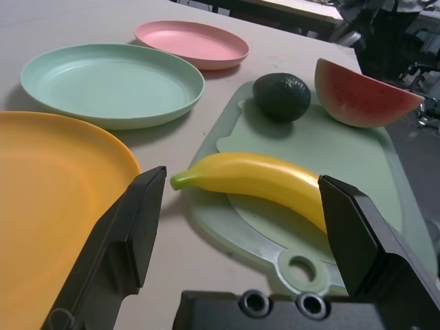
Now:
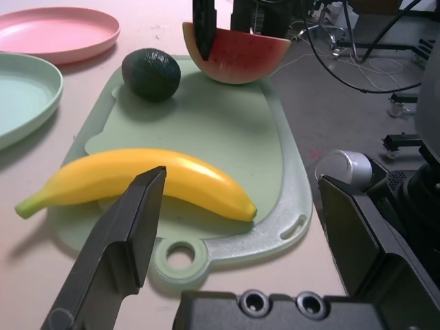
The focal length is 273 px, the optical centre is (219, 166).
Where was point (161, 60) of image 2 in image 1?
[300, 86]
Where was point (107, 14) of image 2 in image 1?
[240, 38]
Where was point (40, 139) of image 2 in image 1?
[176, 127]
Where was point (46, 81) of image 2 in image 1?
[185, 81]
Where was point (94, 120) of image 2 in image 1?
[221, 123]
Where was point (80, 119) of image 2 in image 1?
[209, 120]
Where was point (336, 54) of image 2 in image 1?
[422, 123]
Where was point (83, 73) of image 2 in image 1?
[212, 81]
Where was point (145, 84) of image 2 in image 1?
[276, 104]
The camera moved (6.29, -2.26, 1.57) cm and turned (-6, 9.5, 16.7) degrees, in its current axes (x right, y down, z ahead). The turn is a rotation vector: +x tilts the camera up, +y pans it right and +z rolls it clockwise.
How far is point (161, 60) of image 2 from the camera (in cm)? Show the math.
Match in image 1: (300, 86)
Lens distortion: small
Without the rotation = (300, 86) rotated by (6, -9.5, -16.7) degrees = (225, 43)
Parallax in x = 225 − 161 = 64 px
Pixels from centre = 225 − 219 = 6 px
Depth = (focal length × move right − pixels from centre × move ahead) ÷ parallax = (273 × 6.29 − 6 × 1.57) ÷ 64 = (1717.17 − 9.42) ÷ 64 = 1707.75 ÷ 64 = 26.7 cm
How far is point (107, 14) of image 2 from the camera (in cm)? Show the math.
Match in image 1: (240, 38)
Lens distortion: small
Without the rotation = (240, 38) rotated by (6, -9.5, -16.7) degrees = (150, 6)
Parallax in x = 150 − 107 = 43 px
Pixels from centre = 150 − 219 = -69 px
Depth = (focal length × move right − pixels from centre × move ahead) ÷ parallax = (273 × 6.29 − (-69) × 1.57) ÷ 43 = (1717.17 − (-108.33)) ÷ 43 = 1825.5 ÷ 43 = 42.5 cm
